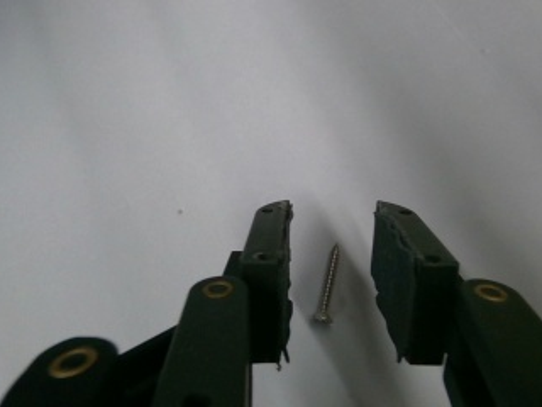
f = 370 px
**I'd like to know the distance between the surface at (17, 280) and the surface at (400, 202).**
My estimate is 134 millimeters.

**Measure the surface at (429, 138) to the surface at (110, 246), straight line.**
I get 117 millimeters.

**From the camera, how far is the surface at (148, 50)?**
The surface at (148, 50) sits about 156 millimeters away.

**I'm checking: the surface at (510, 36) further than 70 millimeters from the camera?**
Yes

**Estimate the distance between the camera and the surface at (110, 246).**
131 millimeters.

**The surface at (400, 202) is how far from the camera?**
Roughly 120 millimeters from the viewpoint.

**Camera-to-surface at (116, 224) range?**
Maybe 133 millimeters.

